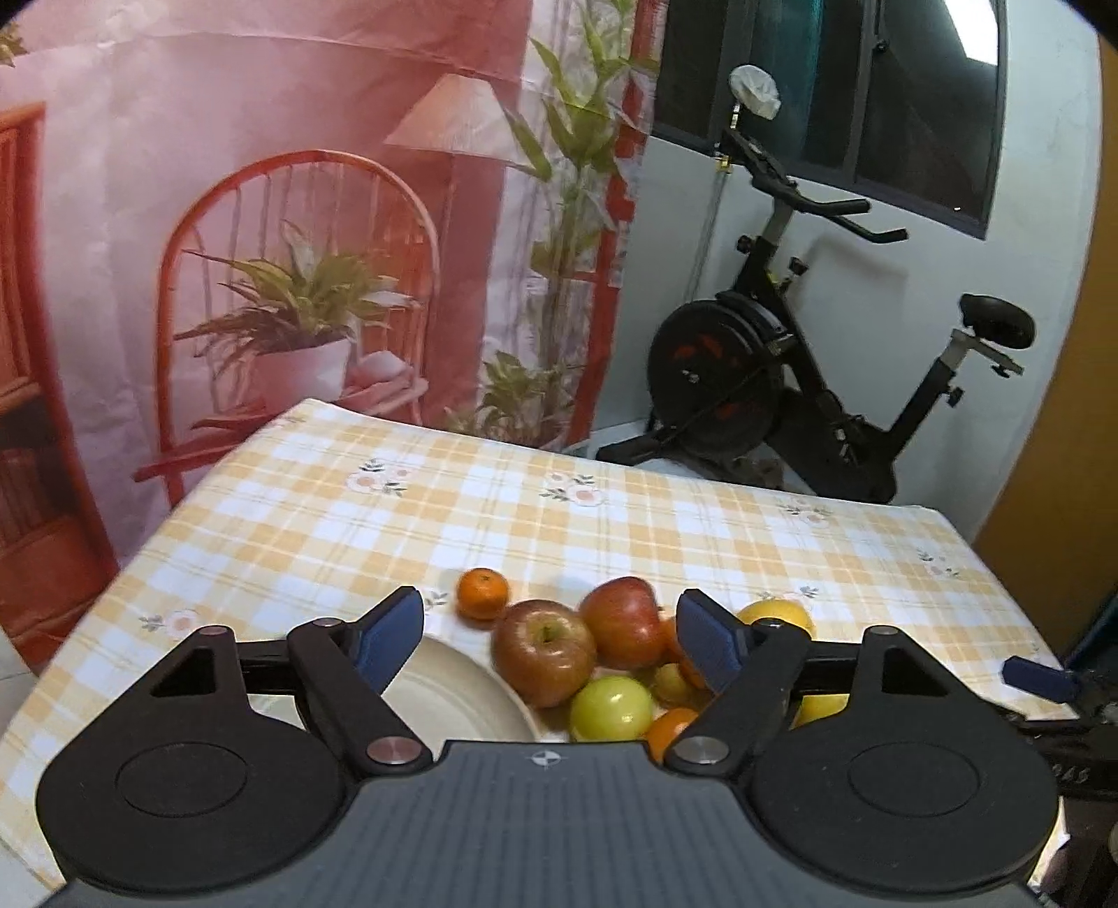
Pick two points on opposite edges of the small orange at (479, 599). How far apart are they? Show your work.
True size ≈ 4.0 cm
Opposite edges: (472, 622), (491, 569)
Apparent size = sqrt((491 - 472)^2 + (622 - 569)^2) = 56 px
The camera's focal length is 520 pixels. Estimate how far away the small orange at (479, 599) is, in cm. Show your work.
Depth = focal length * true size / apparent size = 520 * 4.0 / 56 = 37.1 cm
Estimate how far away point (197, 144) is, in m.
0.365
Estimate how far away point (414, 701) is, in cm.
28.3
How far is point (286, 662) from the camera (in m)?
0.087
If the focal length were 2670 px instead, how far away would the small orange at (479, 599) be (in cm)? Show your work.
Depth = focal length * true size / apparent size = 2670 * 4.0 / 56 = 190.7 cm
